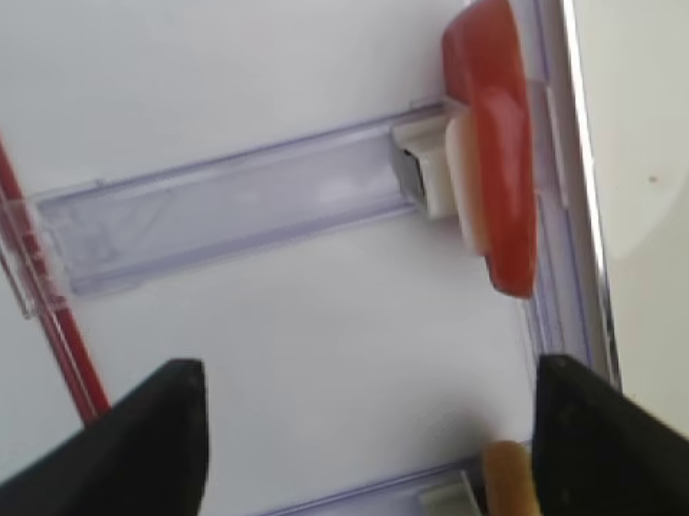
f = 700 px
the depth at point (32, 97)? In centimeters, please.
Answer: That's 22.3 centimeters.
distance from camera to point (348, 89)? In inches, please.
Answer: Roughly 9.0 inches from the viewpoint.
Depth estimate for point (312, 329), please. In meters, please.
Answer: 0.257 meters or so.
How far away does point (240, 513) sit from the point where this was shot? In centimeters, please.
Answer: It's 28.1 centimeters away.
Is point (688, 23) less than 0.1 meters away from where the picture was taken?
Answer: No.
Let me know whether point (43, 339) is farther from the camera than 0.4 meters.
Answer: No.
